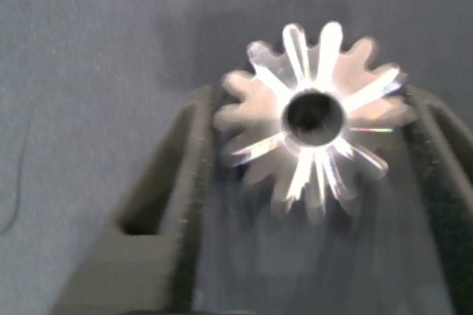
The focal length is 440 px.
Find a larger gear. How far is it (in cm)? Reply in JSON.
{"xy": [317, 118], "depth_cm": 11.6}
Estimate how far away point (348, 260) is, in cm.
15.9
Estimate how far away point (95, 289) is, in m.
0.067
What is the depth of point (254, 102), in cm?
10.9
